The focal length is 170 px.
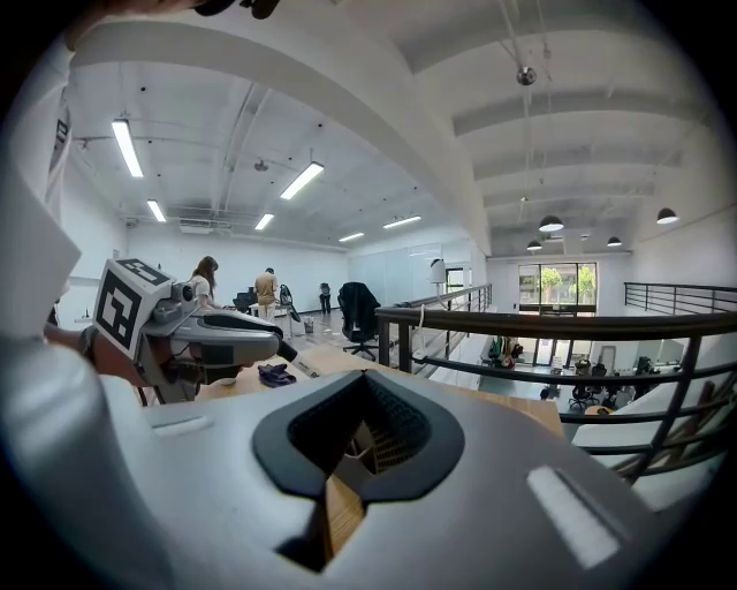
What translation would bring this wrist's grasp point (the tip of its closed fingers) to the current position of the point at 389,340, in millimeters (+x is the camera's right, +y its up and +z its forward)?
(115, -225, 870)

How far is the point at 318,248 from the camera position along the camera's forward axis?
6.023m

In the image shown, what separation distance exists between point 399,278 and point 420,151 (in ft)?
13.706

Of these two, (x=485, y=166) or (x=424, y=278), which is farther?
(x=424, y=278)

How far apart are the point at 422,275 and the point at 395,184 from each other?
2562 millimetres

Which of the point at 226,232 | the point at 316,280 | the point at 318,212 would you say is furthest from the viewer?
the point at 316,280

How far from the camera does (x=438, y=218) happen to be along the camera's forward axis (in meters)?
4.717

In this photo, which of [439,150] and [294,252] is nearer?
[439,150]

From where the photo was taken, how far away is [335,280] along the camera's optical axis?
20.683ft

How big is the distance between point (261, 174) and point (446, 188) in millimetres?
3541

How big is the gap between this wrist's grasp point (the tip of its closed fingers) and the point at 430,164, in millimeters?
1669

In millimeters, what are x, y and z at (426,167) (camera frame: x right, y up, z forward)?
(461, 1033, 1231)

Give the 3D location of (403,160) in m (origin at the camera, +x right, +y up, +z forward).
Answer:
(0.253, 1.020, 1.154)

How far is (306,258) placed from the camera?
19.341 ft

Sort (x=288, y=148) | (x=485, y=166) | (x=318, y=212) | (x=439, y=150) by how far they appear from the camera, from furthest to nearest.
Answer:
(x=318, y=212), (x=485, y=166), (x=288, y=148), (x=439, y=150)

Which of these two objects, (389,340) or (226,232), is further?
(226,232)

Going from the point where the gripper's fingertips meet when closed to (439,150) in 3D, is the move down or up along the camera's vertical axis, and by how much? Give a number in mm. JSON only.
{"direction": "up", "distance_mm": 1580}

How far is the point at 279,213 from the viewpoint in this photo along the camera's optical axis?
4.849 meters

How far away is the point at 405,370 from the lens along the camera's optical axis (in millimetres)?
809

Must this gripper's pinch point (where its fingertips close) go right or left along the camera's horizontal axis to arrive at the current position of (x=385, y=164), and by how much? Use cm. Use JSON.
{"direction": "right", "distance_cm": 29.2}

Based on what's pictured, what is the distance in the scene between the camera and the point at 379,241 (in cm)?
550.6

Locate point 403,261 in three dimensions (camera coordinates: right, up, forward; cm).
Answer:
(98.6, 94.2, 516.4)

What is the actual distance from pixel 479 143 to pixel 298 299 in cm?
628.3

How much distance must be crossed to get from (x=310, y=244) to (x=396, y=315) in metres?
5.733

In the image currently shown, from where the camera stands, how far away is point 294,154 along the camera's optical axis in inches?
97.91

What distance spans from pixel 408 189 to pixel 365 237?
6.992 ft

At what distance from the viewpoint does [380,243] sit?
18.011 feet
